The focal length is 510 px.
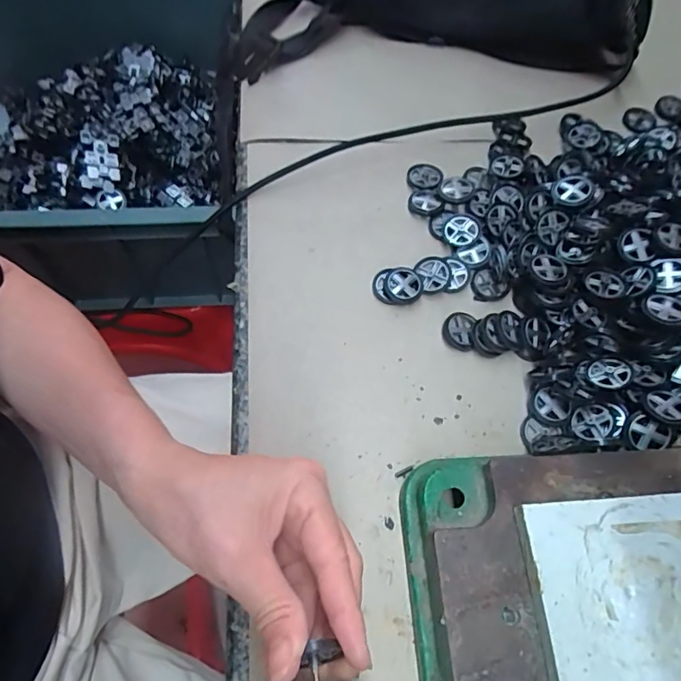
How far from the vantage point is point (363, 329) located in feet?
1.159

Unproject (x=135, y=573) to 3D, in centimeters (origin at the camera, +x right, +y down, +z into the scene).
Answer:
(-18.9, 21.6, 45.6)

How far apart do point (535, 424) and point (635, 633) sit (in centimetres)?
12.5

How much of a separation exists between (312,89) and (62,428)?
349 mm

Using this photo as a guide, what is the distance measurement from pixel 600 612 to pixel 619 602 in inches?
0.42

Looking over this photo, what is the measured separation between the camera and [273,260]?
372 mm

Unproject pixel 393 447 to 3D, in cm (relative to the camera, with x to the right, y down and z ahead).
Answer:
(3.3, 6.8, 31.7)

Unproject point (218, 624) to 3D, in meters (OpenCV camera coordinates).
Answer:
(-0.215, 0.503, 0.868)

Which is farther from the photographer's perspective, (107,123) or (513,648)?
(107,123)

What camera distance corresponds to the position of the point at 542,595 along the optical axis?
235 millimetres

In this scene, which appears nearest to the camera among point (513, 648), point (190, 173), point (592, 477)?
point (513, 648)

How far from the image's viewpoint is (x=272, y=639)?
0.637ft

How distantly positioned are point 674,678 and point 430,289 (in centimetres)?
25.1

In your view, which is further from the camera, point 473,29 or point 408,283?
point 473,29

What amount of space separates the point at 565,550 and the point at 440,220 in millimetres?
245

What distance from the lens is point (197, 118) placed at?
550mm

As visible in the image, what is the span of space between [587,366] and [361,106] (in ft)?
0.950

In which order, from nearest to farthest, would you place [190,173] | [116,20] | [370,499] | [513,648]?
1. [513,648]
2. [370,499]
3. [190,173]
4. [116,20]

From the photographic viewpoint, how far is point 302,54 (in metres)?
0.470

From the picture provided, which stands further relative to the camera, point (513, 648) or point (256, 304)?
point (256, 304)

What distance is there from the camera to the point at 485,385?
341mm

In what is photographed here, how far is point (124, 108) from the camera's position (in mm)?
516

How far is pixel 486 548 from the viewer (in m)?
0.253
